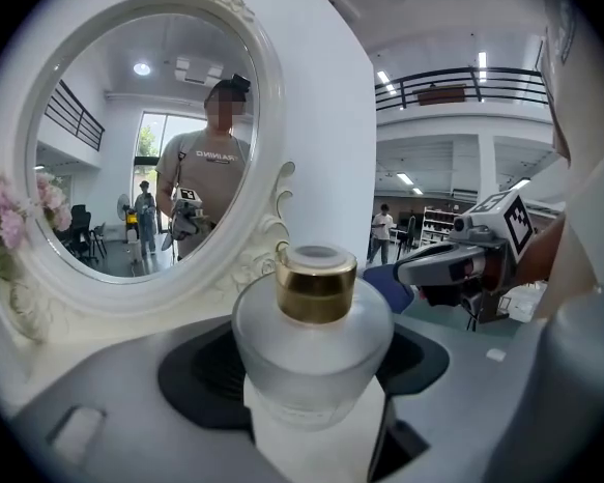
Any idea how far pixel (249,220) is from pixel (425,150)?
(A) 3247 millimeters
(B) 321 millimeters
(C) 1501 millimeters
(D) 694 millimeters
A
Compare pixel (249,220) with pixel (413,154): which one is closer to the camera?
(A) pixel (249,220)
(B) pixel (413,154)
A
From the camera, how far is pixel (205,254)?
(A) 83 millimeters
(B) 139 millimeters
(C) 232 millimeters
C
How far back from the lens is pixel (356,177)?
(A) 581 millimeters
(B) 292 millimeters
A
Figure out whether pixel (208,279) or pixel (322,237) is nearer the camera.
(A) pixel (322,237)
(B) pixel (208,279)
B
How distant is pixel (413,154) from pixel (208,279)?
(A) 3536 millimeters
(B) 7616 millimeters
A
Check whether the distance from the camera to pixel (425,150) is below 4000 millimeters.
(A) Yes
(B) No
A
